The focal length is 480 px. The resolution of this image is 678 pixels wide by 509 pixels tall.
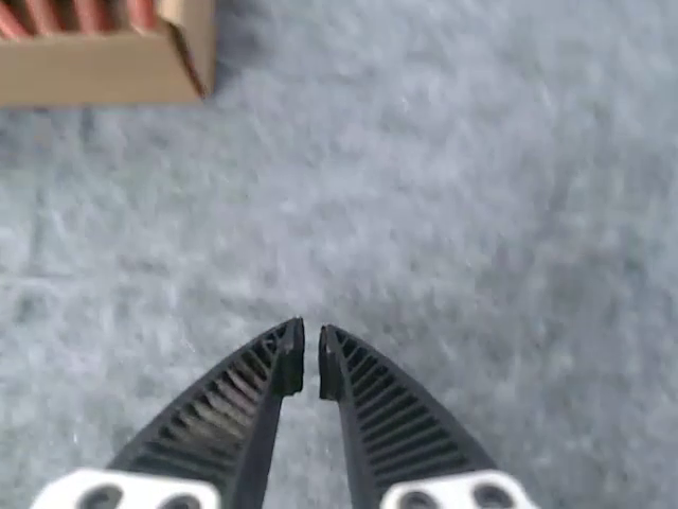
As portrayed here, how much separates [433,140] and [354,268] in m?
0.053

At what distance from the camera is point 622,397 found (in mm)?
143

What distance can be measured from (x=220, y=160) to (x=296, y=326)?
0.074 meters

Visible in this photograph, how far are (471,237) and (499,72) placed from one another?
6.2 cm

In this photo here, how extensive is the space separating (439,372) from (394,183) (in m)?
0.064

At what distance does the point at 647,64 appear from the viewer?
0.553ft

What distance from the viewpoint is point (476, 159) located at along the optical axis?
16.3cm

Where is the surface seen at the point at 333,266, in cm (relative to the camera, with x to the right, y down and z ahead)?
(-0.5, 0.4, 15.6)

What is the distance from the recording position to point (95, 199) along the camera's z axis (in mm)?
165

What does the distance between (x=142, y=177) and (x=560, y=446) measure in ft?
0.524

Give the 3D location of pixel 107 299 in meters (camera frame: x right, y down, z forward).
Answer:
(-0.079, 0.014, 0.156)

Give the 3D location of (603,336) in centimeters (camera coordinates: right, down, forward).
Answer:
(7.8, 2.5, 14.7)

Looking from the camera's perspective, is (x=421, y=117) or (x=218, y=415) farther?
(x=421, y=117)

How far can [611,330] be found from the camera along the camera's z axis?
0.148m

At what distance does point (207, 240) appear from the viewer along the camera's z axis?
0.525 ft

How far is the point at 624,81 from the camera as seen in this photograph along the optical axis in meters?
0.167

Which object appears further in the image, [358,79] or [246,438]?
[358,79]

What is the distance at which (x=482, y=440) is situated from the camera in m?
0.142

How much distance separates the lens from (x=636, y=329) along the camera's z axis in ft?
0.484

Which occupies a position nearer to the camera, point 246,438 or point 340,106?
point 246,438

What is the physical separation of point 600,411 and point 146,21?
177 mm
